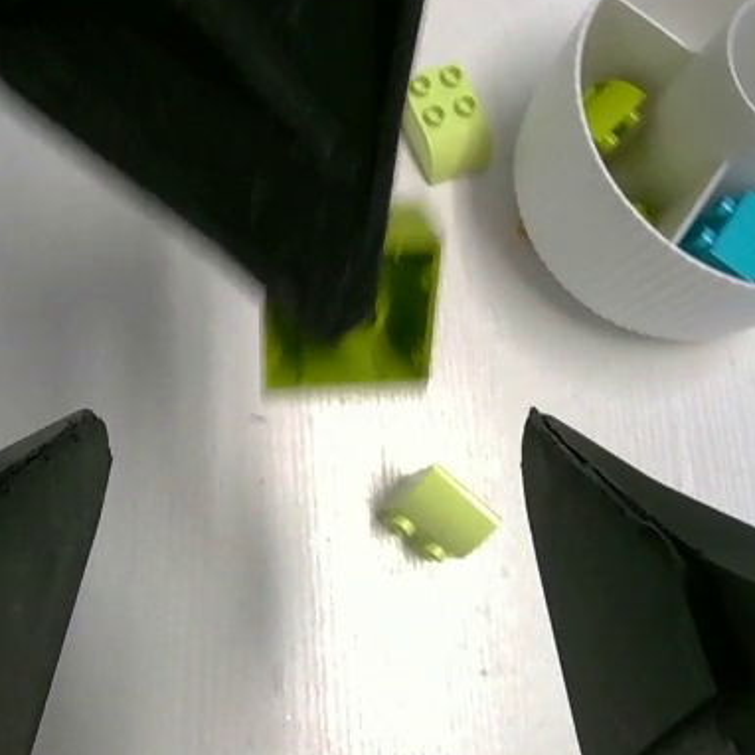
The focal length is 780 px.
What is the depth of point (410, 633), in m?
0.31
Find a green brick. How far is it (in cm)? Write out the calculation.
Location: (617, 113)
Edges: (589, 89), (633, 133)
Apparent size = sqrt((633 - 589)**2 + (133 - 89)**2) = 62 px
Real size ~ 2.5 cm
Depth = focal length * real size / apparent size = 780 * 2.5 / 62 = 31.5 cm
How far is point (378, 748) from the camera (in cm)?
29.9
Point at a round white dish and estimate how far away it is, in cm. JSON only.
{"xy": [605, 246], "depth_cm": 28.9}
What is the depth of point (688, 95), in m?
0.28
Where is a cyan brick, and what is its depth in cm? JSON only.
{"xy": [746, 236], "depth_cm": 27.4}
